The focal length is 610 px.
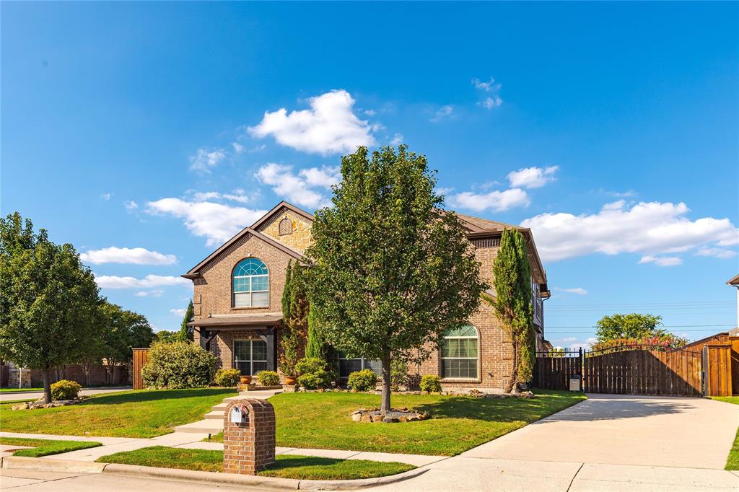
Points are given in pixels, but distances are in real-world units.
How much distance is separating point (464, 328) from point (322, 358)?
6096 millimetres

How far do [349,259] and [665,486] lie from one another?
9744 mm

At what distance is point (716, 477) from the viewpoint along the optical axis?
9945mm

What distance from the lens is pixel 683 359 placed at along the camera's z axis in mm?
26531

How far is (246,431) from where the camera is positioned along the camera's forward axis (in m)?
10.7

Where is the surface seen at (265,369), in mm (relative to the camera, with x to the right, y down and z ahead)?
(-4890, 5844, 28797)

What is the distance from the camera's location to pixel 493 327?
24.5 meters

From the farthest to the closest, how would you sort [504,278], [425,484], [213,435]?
1. [504,278]
2. [213,435]
3. [425,484]

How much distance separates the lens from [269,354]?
2806cm

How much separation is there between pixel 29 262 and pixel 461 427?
672 inches

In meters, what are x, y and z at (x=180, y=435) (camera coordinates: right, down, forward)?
(-5.06, 5.06, 16.28)

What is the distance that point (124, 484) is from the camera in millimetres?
10641

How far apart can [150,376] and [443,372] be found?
43.6ft

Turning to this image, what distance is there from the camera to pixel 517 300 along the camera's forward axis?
2377cm

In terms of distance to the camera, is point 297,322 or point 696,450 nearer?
point 696,450

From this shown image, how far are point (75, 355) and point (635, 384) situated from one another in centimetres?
2368

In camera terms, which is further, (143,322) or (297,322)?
(143,322)

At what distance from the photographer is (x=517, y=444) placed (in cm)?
1336

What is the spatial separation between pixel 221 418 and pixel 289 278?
10431 mm

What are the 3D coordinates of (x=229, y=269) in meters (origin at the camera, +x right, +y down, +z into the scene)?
(-6.97, 1.17, 30.45)

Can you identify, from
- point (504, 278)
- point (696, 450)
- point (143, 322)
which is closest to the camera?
point (696, 450)

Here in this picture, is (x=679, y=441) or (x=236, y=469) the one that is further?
(x=679, y=441)

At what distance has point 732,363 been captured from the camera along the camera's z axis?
84.9 feet
